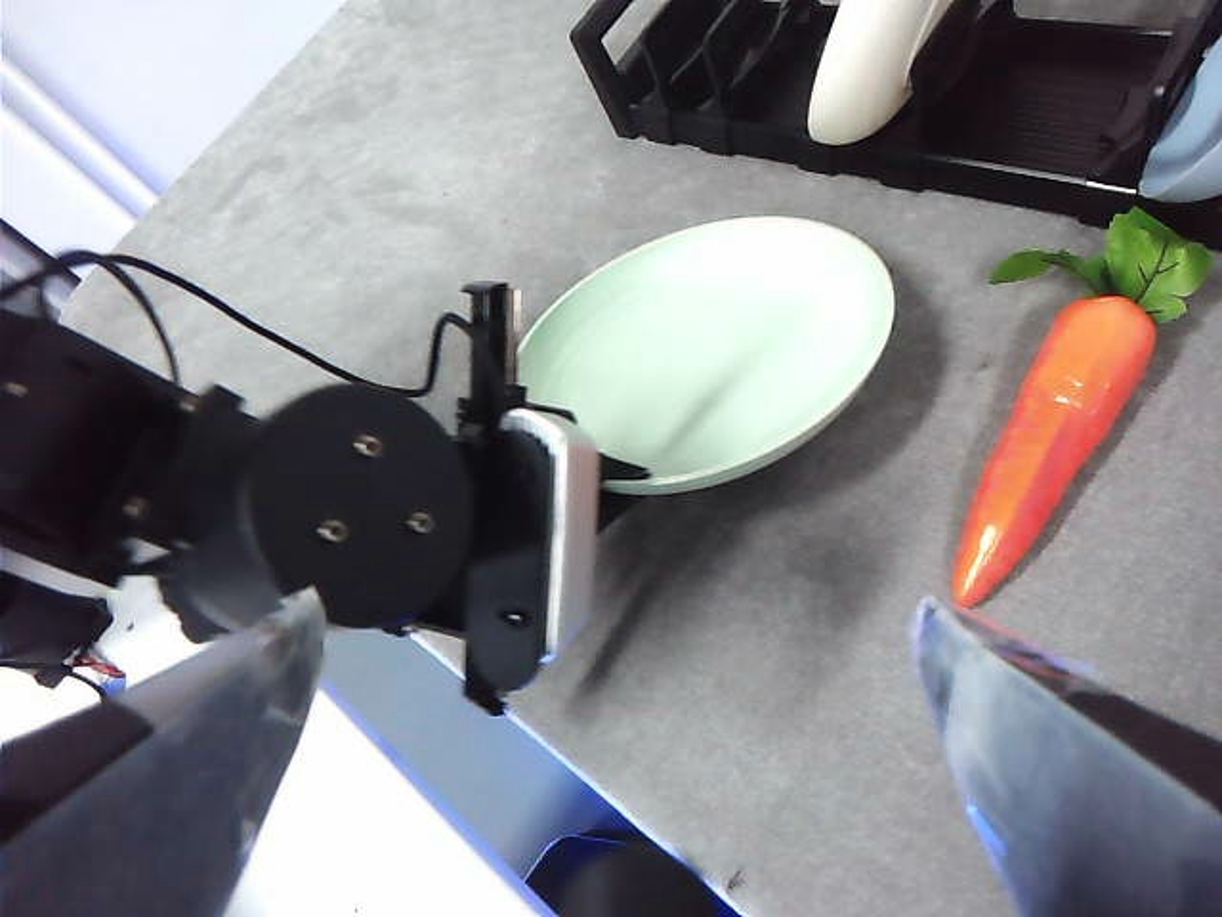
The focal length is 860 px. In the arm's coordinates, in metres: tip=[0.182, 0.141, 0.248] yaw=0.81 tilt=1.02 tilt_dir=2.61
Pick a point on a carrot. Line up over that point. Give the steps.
Carrot: pixel (1060, 440)
Where the gripper would land: (838, 878)
Gap right in the image: about 0.113 m
Gap up in the image: about 0.147 m
Image right, in the arm's axes = (cos(yaw), sin(yaw)) = (cos(0.81), sin(0.81)) = (0.689, 0.724)
Image up, in the arm's axes = (-sin(yaw), cos(yaw)) = (-0.724, 0.689)
Move = gap right * image right + gap up * image up = 0.113 * (0.689, 0.724) + 0.147 * (-0.724, 0.689) = (-0.029, 0.183) m
Goal = tip + move = (0.182, 0.141) + (-0.029, 0.183) = (0.153, 0.324) m
Distance to move = sqrt((-0.029)^2 + 0.183^2) = 0.185 m
Lined up before the move (within 0.02 m)? 0.185 >= 0.02, so no
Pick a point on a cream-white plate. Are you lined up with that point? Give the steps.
Cream-white plate: pixel (869, 65)
Where the gripper would land: (838, 878)
Gap right in the image: about 0.070 m
Gap up in the image: about 0.300 m
Image right, in the arm's axes = (cos(yaw), sin(yaw)) = (cos(0.81), sin(0.81)) = (0.689, 0.724)
Image up, in the arm's axes = (-sin(yaw), cos(yaw)) = (-0.724, 0.689)
Move = gap right * image right + gap up * image up = 0.070 * (0.689, 0.724) + 0.300 * (-0.724, 0.689) = (-0.169, 0.257) m
Goal = tip + move = (0.182, 0.141) + (-0.169, 0.257) = (0.013, 0.398) m
Distance to move = sqrt((-0.169)^2 + 0.257^2) = 0.308 m
Lined up (within 0.02 m)? 0.308 >= 0.02, so no
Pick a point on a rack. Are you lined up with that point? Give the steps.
Rack: pixel (1032, 115)
Where the gripper would land: (838, 878)
Gap right in the image: about 0.152 m
Gap up in the image: about 0.353 m
Image right, in the arm's axes = (cos(yaw), sin(yaw)) = (cos(0.81), sin(0.81)) = (0.689, 0.724)
Image up, in the arm's axes = (-sin(yaw), cos(yaw)) = (-0.724, 0.689)
Move = gap right * image right + gap up * image up = 0.152 * (0.689, 0.724) + 0.353 * (-0.724, 0.689) = (-0.151, 0.353) m
Goal = tip + move = (0.182, 0.141) + (-0.151, 0.353) = (0.031, 0.494) m
Distance to move = sqrt((-0.151)^2 + 0.353^2) = 0.384 m
Lined up (within 0.02 m)? 0.384 >= 0.02, so no
